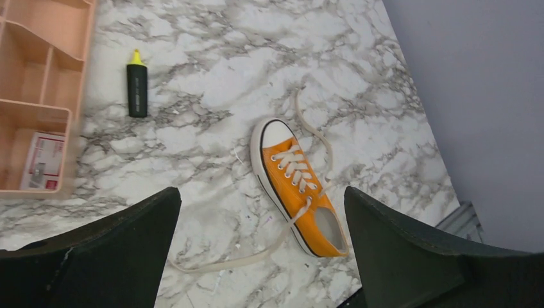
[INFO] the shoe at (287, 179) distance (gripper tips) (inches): 11.6
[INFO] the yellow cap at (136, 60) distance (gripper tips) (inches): 13.5
